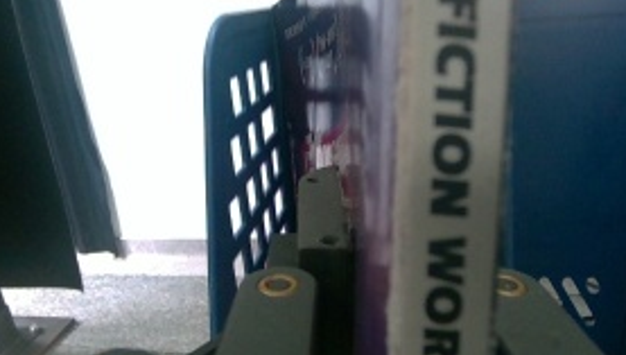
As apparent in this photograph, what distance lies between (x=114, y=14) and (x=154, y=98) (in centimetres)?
30.3

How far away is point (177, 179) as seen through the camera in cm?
182.3

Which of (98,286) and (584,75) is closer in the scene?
(584,75)

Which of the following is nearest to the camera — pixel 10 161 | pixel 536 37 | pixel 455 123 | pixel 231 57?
pixel 455 123

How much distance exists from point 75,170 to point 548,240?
1794 mm

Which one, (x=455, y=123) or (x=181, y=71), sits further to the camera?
(x=181, y=71)

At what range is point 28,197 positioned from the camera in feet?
4.27

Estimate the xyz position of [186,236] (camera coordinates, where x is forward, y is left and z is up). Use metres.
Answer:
(1.896, 0.485, -0.226)

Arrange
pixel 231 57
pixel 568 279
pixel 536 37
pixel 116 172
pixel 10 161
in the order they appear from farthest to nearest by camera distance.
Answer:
pixel 116 172 > pixel 10 161 > pixel 568 279 > pixel 536 37 > pixel 231 57

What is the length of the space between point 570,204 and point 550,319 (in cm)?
17.4

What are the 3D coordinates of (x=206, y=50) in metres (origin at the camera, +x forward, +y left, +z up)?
(0.142, 0.031, 0.036)

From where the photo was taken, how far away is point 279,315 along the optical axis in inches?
2.65

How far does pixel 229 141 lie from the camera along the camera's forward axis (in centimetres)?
15.5

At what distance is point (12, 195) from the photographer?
130.2 centimetres

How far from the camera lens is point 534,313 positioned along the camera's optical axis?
68mm

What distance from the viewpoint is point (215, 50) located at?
144 millimetres

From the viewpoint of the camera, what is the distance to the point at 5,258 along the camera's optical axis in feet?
4.50

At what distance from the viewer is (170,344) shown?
1.40 metres

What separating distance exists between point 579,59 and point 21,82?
4.321 feet

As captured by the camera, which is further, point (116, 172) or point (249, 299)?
point (116, 172)

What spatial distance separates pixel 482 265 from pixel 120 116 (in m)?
1.88

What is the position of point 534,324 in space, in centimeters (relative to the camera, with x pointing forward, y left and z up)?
(6.5, -3.0, -2.0)

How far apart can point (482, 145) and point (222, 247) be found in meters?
0.12
